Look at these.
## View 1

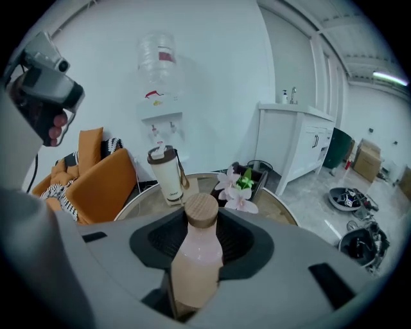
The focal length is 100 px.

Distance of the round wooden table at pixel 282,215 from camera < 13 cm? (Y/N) N.
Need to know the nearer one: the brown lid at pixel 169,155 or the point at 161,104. The brown lid at pixel 169,155.
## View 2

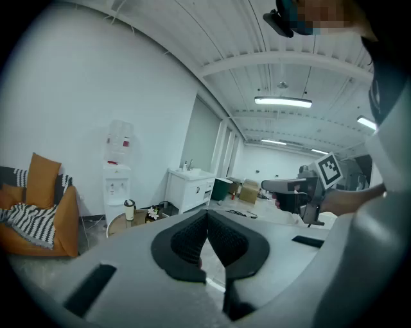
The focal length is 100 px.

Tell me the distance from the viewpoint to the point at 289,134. Approximately 324.6 cm.
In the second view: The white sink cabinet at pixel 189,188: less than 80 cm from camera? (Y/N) N.
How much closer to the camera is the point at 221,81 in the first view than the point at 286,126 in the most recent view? 209.1 cm.
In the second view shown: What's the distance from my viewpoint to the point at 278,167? Approximately 431.8 cm.
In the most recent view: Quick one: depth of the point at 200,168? Approximately 275.8 cm.
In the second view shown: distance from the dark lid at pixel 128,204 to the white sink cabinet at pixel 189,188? Approximately 97.8 cm.
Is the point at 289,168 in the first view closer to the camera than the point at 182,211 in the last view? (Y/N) Y.
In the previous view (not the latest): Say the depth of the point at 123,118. Approximately 67.2 cm.
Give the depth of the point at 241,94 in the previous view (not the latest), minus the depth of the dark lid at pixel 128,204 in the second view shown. 11.9 cm.
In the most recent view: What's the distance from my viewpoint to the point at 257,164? Approximately 484.1 cm.
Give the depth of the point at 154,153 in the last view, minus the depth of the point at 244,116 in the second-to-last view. 53.8 cm.
